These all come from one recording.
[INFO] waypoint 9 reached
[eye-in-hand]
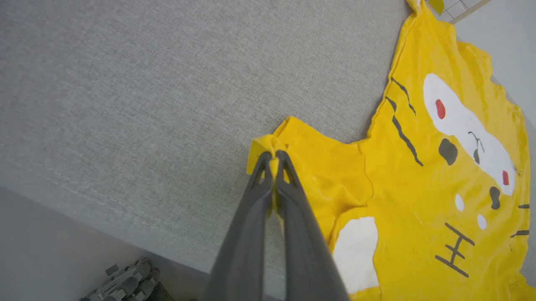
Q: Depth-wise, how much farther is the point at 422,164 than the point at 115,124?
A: 0.077 m
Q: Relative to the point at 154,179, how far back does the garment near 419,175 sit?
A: 0.067 m
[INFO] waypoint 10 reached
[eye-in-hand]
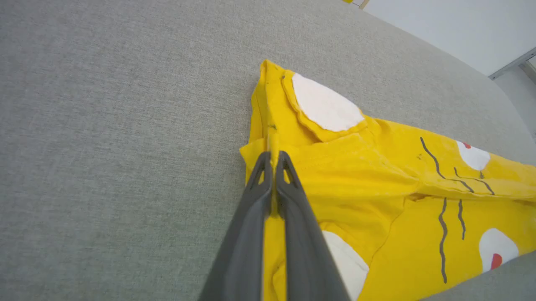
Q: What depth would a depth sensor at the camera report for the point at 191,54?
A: 0.179 m
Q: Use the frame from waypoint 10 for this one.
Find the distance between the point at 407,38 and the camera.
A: 0.362 m
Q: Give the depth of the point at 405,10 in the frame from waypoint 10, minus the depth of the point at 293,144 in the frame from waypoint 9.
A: 0.799 m
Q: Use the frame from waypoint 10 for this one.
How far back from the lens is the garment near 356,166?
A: 0.147 m
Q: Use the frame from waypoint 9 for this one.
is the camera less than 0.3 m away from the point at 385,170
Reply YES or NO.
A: YES
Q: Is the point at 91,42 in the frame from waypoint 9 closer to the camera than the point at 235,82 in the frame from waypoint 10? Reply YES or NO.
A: YES
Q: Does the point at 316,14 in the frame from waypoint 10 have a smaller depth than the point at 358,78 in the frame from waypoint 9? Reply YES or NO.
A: NO
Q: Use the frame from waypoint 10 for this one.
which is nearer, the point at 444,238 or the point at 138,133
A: the point at 138,133
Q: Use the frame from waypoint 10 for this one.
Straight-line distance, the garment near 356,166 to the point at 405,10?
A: 1.221 m
